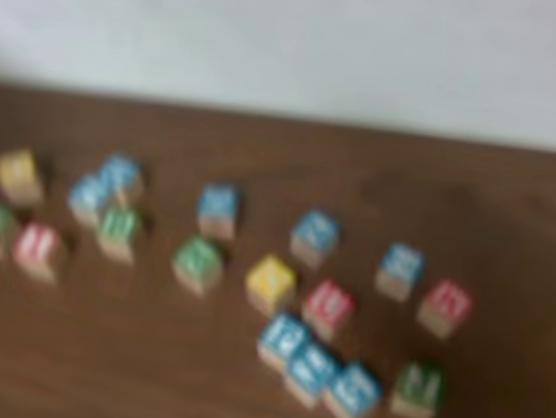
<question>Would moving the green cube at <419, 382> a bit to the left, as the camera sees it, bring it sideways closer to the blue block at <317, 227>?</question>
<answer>yes</answer>
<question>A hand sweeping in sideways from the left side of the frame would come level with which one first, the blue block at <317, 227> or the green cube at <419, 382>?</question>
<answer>the blue block</answer>
